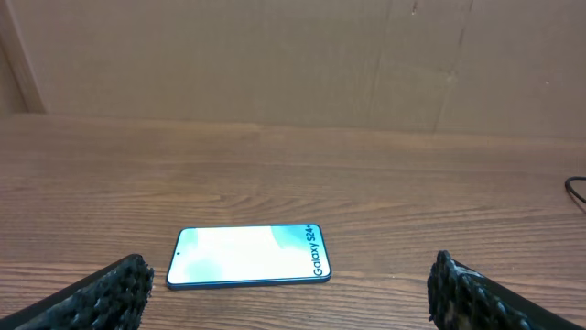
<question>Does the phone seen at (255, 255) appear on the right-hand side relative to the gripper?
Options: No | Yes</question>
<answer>No</answer>
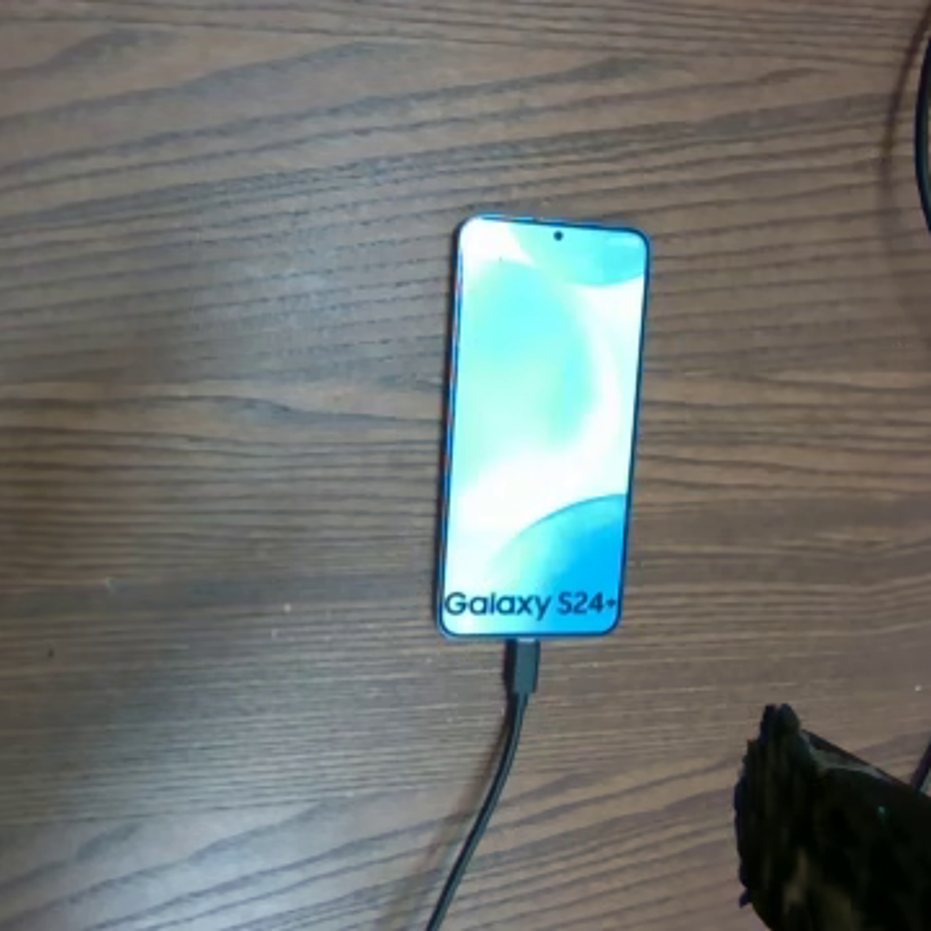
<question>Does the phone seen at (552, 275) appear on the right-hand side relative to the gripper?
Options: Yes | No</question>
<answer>Yes</answer>
